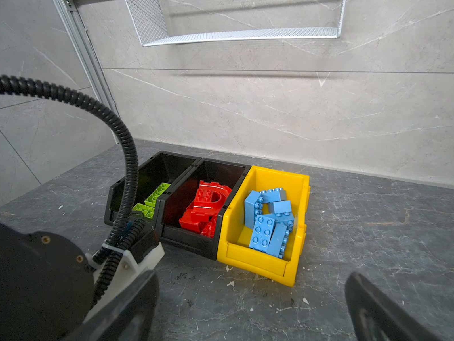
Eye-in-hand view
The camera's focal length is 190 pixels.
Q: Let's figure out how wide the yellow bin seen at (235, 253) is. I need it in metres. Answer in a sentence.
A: The yellow bin seen at (235, 253) has a width of 0.123 metres.
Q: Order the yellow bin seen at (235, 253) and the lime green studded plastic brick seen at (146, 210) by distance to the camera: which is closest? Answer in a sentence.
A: Of the yellow bin seen at (235, 253) and the lime green studded plastic brick seen at (146, 210), the lower depth value goes to the yellow bin.
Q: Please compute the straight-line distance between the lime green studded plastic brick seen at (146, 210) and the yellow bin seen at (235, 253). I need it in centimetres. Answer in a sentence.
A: Between the lime green studded plastic brick seen at (146, 210) and the yellow bin seen at (235, 253), the distance is 21.9 centimetres.
